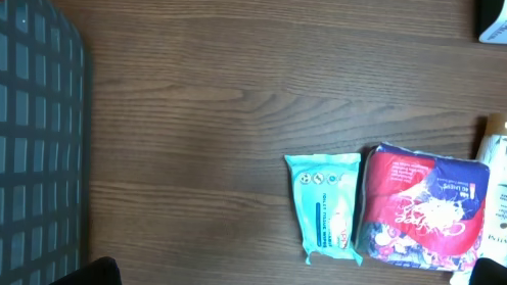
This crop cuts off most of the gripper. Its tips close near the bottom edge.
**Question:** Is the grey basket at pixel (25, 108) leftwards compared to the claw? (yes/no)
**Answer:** Yes

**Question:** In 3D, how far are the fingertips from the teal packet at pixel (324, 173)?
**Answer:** 28.8cm

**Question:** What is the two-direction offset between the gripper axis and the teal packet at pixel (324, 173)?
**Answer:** 4.1cm right, 10.9cm down

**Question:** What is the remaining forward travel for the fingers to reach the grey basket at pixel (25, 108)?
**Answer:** 17.5cm

